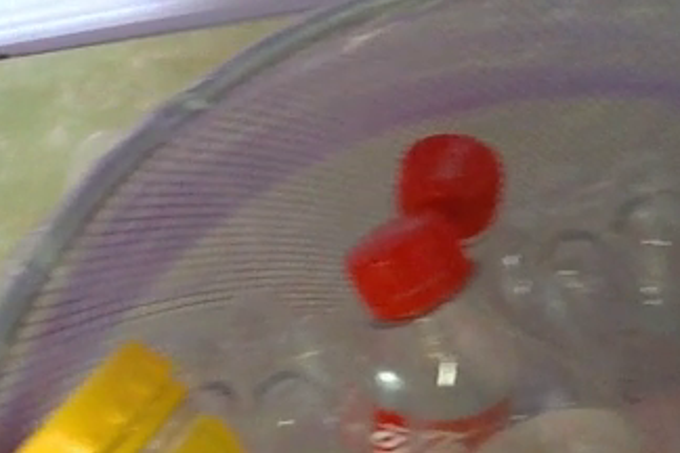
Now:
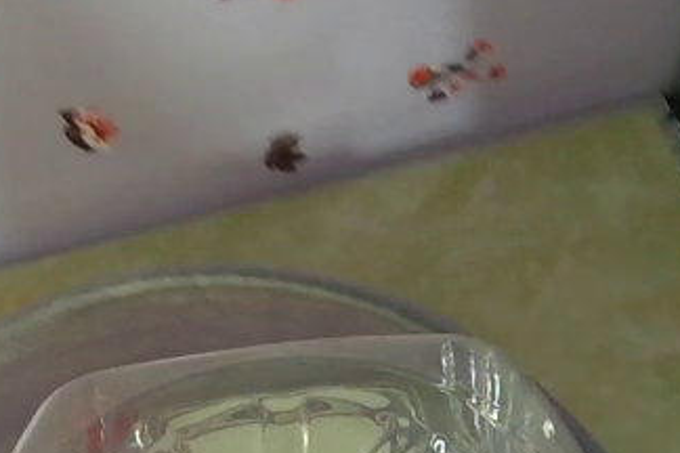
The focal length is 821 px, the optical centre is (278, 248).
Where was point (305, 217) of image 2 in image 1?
hidden
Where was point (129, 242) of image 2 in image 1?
hidden
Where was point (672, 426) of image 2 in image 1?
out of view
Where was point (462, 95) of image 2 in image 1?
out of view
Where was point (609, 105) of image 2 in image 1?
out of view
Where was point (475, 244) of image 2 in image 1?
out of view
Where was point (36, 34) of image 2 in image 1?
out of view
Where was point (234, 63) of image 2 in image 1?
out of view
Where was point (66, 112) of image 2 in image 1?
out of view
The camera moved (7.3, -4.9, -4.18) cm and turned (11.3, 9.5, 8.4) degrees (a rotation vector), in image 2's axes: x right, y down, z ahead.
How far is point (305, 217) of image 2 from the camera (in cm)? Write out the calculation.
Match in image 1: hidden, so can't triangulate
Depth ≈ 61.6 cm
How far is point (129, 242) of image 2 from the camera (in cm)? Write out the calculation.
Match in image 1: hidden, so can't triangulate
Depth ≈ 64.3 cm
